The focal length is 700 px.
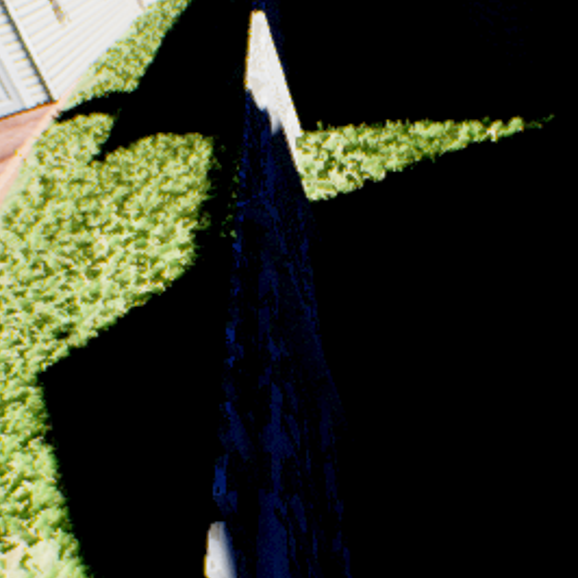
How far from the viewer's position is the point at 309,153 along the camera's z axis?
25.4 feet

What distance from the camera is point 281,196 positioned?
4692 millimetres

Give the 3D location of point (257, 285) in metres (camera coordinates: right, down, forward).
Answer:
(-0.11, 0.01, 2.70)

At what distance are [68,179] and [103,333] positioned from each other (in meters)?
4.09

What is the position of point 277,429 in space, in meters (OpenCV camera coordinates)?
(-0.03, 0.42, 2.00)

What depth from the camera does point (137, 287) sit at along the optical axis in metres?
6.64

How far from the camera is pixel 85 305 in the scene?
6.50 metres

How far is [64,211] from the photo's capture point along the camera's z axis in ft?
28.8

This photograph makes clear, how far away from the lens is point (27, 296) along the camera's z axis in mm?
7213

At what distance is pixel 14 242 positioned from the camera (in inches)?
342

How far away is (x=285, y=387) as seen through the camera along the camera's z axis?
261cm

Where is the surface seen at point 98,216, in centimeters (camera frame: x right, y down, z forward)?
(-217, -77, 845)

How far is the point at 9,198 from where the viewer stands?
10.8 m
